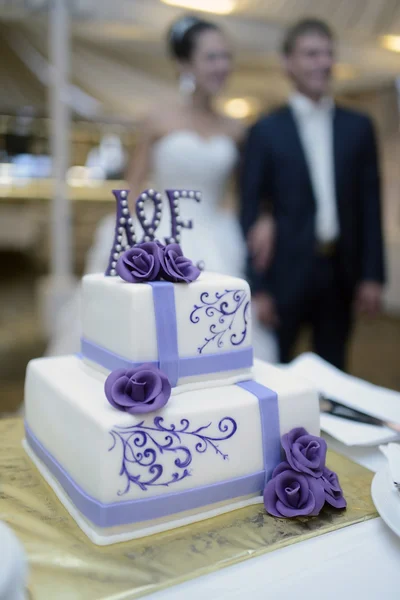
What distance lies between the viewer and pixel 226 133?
8.46 ft

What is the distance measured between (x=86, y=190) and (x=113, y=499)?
705 cm

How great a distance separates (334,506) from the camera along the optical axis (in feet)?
2.82

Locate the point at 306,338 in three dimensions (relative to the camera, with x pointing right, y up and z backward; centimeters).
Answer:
(99, -36, -538)

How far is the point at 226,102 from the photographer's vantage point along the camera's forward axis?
8.18 m

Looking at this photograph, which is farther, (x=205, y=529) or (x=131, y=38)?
(x=131, y=38)

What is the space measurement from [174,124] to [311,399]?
1884 millimetres

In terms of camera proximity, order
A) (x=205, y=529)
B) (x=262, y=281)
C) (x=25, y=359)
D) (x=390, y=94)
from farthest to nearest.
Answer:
(x=390, y=94)
(x=25, y=359)
(x=262, y=281)
(x=205, y=529)

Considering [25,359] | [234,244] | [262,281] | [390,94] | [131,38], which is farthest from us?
[390,94]

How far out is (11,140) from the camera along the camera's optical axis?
7602mm

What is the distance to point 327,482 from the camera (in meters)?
0.87

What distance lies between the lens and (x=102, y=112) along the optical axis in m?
7.55

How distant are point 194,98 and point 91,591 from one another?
219 cm

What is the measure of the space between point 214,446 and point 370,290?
1473 mm

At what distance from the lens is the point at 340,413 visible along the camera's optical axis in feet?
3.97

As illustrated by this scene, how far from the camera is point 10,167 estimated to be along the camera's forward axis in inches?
296

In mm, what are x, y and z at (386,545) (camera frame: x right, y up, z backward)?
(257, -339, -797)

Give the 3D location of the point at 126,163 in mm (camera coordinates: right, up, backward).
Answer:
(-1030, 1912, -8094)

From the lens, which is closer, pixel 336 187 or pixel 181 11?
pixel 336 187

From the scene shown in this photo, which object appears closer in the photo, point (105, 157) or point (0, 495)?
point (0, 495)

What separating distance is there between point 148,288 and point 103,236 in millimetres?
1858

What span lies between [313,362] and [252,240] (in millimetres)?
670

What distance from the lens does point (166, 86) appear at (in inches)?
300
